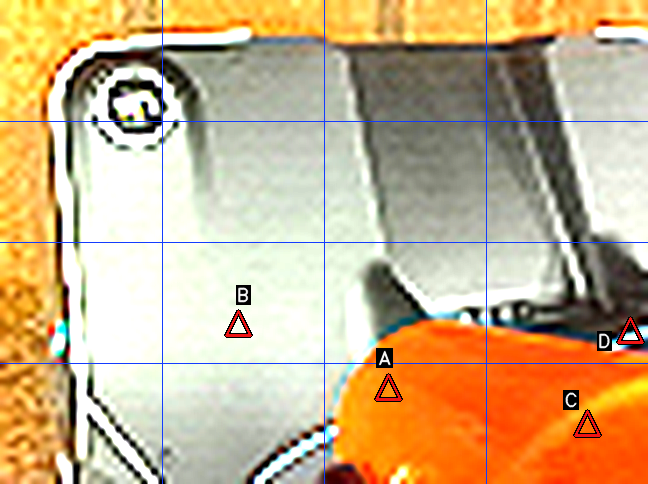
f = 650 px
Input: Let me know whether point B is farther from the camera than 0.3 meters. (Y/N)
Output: Y
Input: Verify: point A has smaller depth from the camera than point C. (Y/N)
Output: N
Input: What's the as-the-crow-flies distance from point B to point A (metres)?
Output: 0.291
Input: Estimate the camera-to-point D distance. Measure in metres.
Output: 0.485
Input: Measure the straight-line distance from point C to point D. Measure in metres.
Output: 0.407
